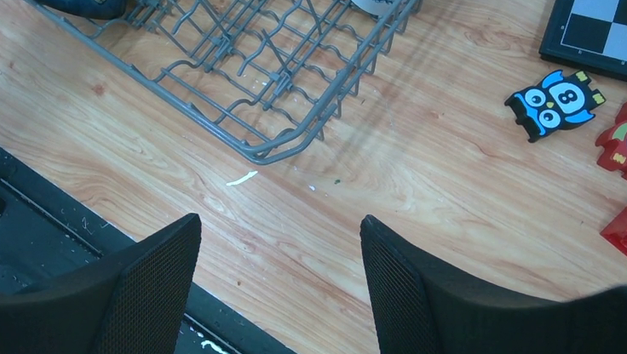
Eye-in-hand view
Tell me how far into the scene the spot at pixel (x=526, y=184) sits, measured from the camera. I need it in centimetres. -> 34.5
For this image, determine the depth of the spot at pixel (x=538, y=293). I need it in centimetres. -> 32.3
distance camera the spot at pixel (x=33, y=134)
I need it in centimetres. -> 40.3
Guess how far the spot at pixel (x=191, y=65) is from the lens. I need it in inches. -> 15.5
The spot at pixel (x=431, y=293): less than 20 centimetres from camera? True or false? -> true
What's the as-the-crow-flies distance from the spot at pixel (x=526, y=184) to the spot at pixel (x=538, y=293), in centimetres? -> 9.6
